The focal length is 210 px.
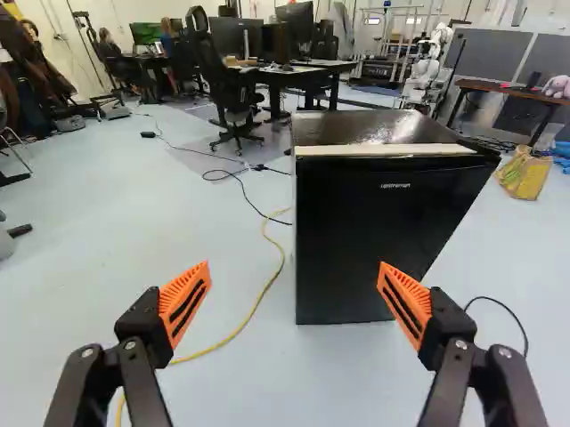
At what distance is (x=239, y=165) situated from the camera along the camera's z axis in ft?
7.066

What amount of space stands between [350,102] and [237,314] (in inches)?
182.04

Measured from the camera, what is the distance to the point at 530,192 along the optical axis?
1.746 metres

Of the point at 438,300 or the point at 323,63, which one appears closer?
the point at 438,300

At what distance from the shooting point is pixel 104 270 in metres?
1.176

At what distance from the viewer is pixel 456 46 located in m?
2.377

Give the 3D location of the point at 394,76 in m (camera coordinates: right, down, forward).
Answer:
(2.332, -3.359, 4.846)

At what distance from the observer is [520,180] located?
5.755 ft

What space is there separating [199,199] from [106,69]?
522.7cm

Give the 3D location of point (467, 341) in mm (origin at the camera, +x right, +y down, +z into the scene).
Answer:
(88, 61, 106)

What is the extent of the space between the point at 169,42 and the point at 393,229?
4653mm

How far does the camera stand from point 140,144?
103.84 inches

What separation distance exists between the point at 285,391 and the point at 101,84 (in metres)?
6.785

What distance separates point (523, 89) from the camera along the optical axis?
7.172ft

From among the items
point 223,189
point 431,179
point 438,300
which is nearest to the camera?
point 438,300

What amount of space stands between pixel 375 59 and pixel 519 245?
5.292 m

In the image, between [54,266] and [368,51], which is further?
[368,51]

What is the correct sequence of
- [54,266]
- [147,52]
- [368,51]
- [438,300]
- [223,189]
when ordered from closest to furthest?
[438,300] → [54,266] → [223,189] → [147,52] → [368,51]

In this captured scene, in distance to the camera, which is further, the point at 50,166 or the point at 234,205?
the point at 50,166

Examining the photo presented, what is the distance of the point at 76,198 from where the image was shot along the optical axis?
1734mm

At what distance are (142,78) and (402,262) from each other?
570.0cm

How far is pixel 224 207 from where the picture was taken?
5.287 feet

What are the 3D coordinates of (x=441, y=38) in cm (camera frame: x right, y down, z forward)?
(157.2, -195.3, 219.9)
